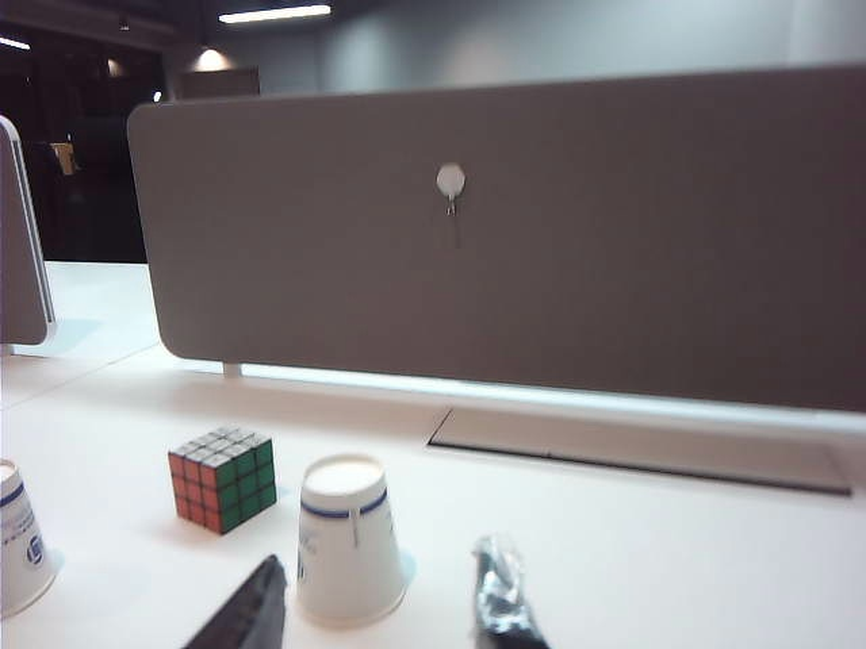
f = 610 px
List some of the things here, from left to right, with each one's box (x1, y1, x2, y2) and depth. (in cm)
- white paper cup: [0, 460, 55, 618]; 40.8 cm
- gray desk divider panel: [0, 116, 54, 345]; 89.6 cm
- gray desk divider panel: [129, 69, 866, 411]; 60.4 cm
- rubik's cube: [168, 427, 276, 534]; 47.3 cm
- white paper cup: [296, 454, 406, 626]; 38.1 cm
- white round hook: [437, 162, 465, 200]; 65.9 cm

